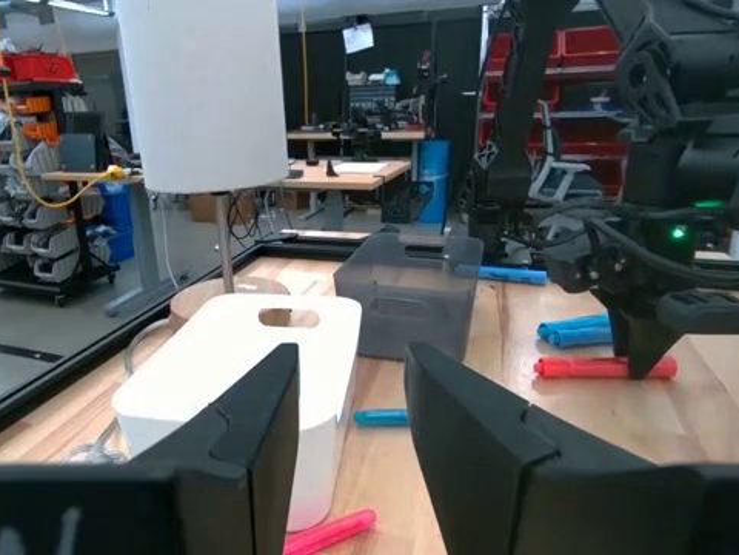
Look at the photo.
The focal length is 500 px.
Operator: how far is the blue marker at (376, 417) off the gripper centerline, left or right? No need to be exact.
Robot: For the blue marker at (376, 417): 4 centimetres right.
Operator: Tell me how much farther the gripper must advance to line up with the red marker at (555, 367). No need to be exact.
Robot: 31 centimetres in the pointing direction.
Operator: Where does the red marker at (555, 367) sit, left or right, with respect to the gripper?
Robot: The answer is right.
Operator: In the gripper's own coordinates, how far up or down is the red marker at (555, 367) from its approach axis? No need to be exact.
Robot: Shift 17 centimetres down.
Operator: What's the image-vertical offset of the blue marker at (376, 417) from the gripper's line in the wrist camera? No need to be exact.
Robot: It's 18 centimetres down.
